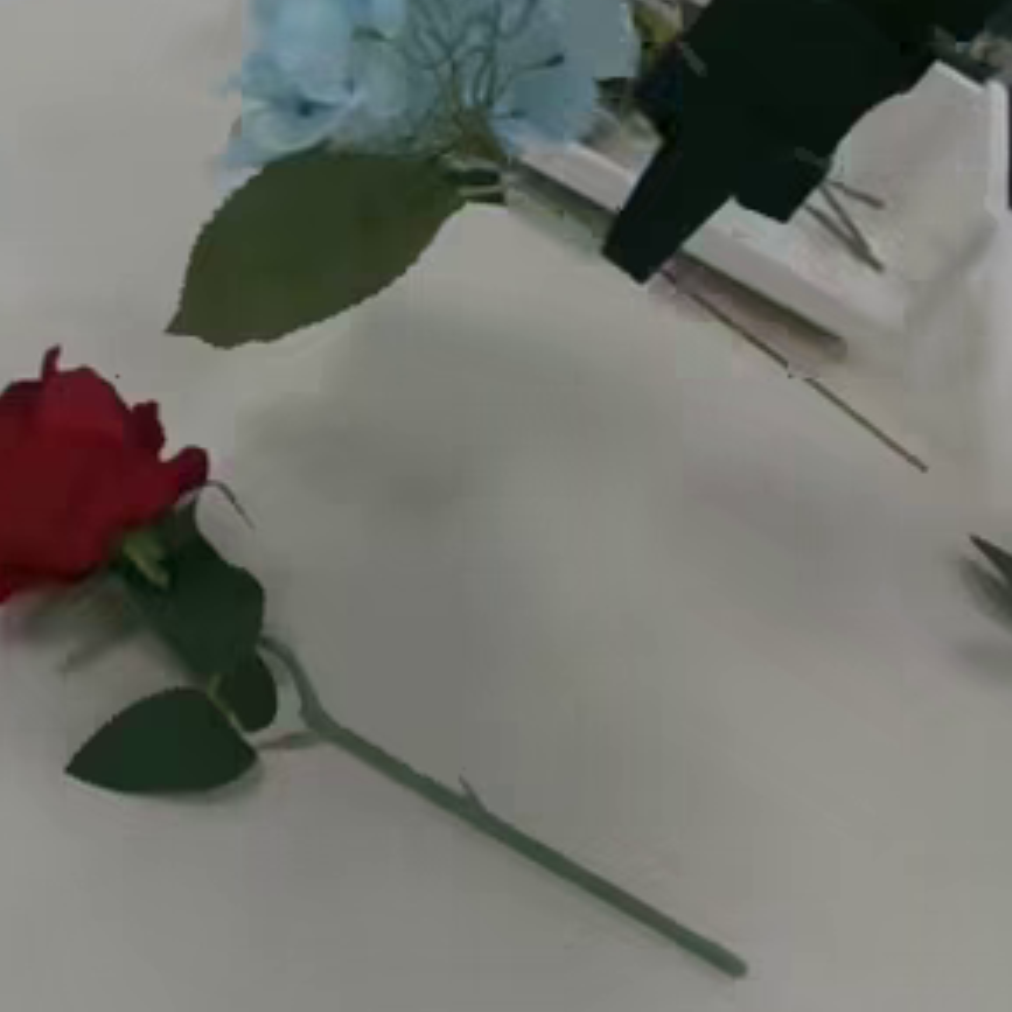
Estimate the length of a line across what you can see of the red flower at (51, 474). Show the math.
Actual size ≈ 6.2 cm
Edges: (2, 394), (105, 561)
Apparent size = √((105 − 2)² + (561 − 394)²) = 196 px
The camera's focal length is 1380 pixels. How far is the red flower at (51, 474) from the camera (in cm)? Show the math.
Distance = focal length × actual size / apparent size = 1380 × 6.2 / 196 = 43.7 cm
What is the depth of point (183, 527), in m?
0.463
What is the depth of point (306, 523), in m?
0.537
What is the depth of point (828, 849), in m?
0.535
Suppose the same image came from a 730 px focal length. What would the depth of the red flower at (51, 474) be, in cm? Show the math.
Distance = focal length × actual size / apparent size = 730 × 6.2 / 196 = 23.1 cm
